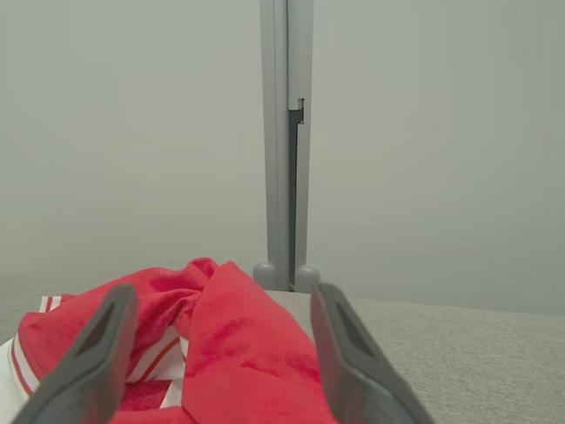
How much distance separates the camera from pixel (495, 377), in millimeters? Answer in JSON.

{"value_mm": 286}

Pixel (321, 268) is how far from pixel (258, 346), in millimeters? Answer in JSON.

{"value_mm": 531}

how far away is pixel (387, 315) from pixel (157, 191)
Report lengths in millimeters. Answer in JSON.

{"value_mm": 475}

